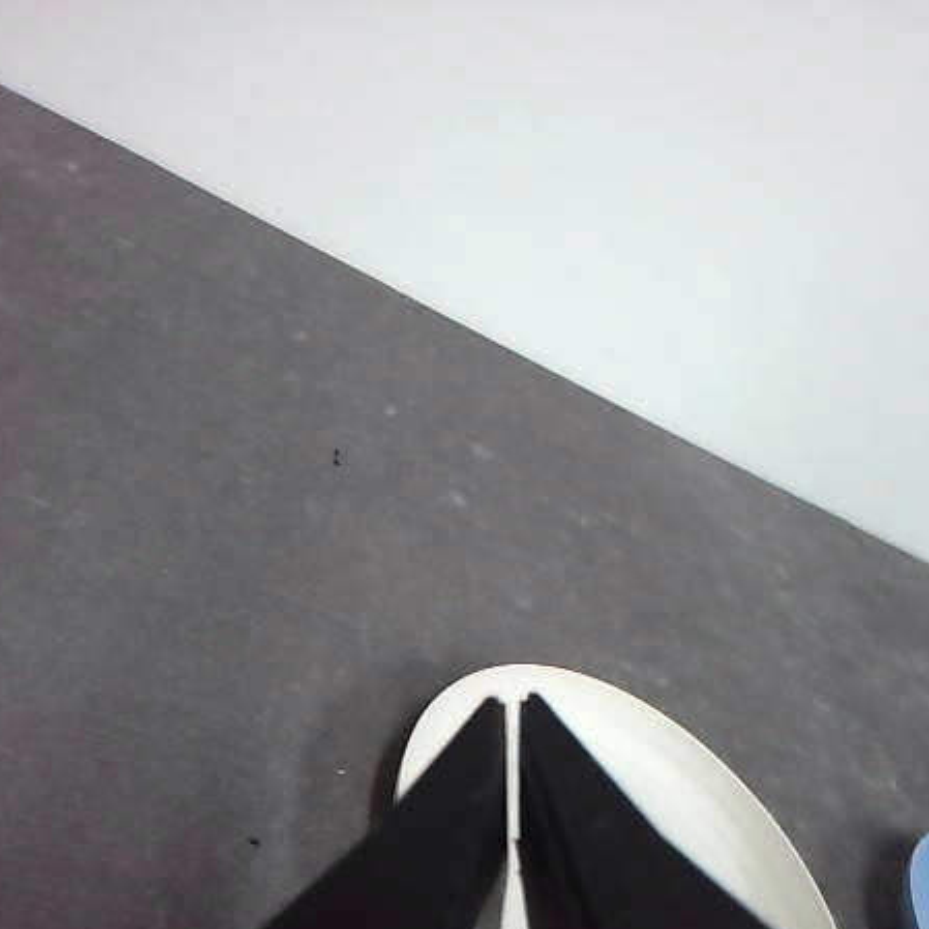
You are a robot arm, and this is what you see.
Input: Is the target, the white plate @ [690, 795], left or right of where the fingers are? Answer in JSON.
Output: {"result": "right"}
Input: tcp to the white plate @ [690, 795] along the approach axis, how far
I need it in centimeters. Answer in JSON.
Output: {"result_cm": 25.3}
